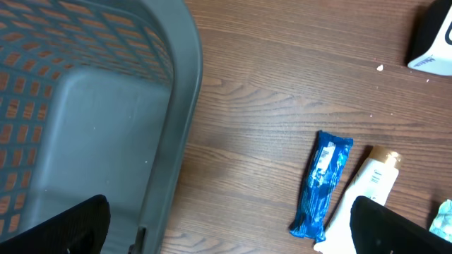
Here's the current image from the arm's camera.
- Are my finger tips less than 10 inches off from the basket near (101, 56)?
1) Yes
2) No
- 2
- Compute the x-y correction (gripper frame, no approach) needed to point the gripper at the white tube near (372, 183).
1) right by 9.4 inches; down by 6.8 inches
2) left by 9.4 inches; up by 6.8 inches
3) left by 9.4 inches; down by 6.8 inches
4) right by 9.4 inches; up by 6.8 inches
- 1
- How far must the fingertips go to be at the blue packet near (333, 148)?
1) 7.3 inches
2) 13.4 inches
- 2
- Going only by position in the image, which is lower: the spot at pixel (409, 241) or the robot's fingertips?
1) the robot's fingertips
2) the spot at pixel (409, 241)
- 2
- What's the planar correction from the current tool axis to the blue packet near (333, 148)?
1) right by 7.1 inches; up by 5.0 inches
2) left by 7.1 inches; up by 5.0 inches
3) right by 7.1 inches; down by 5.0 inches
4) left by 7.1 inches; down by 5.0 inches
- 3
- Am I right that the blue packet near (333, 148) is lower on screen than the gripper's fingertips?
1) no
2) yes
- 1
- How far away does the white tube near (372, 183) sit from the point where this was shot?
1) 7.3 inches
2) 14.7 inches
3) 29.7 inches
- 2
